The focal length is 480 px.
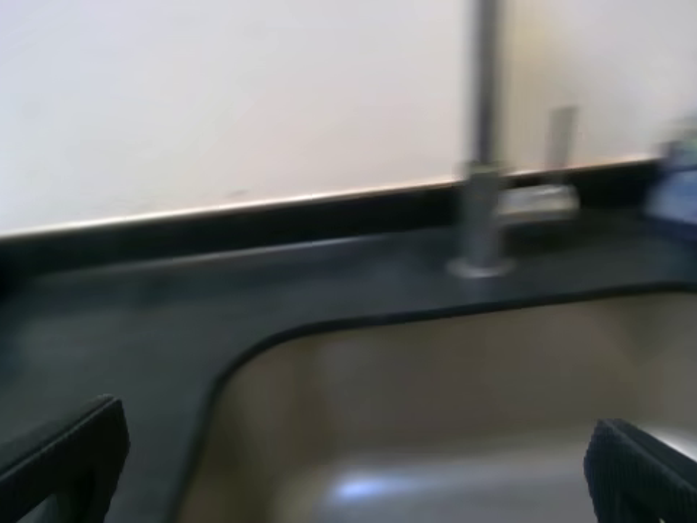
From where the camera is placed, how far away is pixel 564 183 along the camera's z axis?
50.7 cm

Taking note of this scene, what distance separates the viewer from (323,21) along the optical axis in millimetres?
444

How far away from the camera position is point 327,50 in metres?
0.45

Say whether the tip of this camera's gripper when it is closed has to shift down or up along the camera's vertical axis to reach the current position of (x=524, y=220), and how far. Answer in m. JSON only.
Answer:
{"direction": "up", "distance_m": 0.071}

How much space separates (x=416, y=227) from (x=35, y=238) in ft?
1.31

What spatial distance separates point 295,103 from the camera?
0.47 m

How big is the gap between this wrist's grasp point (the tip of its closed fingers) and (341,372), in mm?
279

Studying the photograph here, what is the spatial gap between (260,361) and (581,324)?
254 millimetres

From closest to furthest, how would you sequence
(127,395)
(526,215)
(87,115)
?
1. (127,395)
2. (526,215)
3. (87,115)

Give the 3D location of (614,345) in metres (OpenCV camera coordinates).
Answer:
(0.215, 0.067, 0.377)

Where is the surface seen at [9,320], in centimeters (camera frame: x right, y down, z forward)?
(-31.7, 5.5, 44.7)

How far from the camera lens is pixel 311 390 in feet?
1.21

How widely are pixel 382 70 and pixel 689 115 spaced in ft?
0.96

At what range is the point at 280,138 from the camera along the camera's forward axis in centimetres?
48.8

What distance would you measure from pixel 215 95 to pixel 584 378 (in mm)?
421

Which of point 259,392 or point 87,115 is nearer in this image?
point 259,392

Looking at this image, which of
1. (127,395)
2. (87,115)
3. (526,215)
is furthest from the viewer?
(87,115)

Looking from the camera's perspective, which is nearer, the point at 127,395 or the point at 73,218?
the point at 127,395

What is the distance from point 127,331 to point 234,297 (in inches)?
3.68

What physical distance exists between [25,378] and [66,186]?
0.22m

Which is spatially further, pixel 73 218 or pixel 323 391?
pixel 73 218

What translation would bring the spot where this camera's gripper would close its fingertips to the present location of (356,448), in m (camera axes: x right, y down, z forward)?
(0.005, 0.114, 0.283)

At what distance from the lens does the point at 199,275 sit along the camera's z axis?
478 millimetres

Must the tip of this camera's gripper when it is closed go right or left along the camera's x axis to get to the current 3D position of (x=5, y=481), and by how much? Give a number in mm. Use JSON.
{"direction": "left", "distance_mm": 50}

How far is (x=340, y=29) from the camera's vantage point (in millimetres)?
448

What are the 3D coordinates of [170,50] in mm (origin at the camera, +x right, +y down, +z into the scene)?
(-166, -197, 446)

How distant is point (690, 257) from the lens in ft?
1.33
